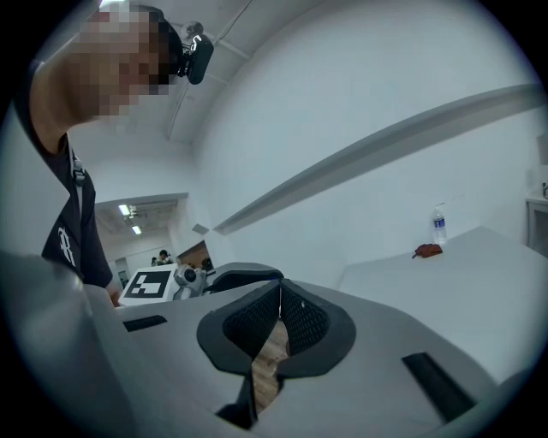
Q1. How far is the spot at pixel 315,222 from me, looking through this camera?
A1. That's 78.3 centimeters.

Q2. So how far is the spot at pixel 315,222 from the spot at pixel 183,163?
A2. It's about 166.4 centimeters.

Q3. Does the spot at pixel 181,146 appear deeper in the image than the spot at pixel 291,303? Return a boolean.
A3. true

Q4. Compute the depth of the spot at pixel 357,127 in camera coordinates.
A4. Looks like 45.3 centimeters.

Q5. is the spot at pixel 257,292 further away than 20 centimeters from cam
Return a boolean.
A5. false

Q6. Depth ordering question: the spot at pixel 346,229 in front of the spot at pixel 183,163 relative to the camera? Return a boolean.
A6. true

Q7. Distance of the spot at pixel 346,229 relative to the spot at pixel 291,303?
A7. Close to 71.4 centimeters.

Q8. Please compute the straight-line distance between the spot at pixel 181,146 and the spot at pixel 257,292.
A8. roughly 203.9 centimeters

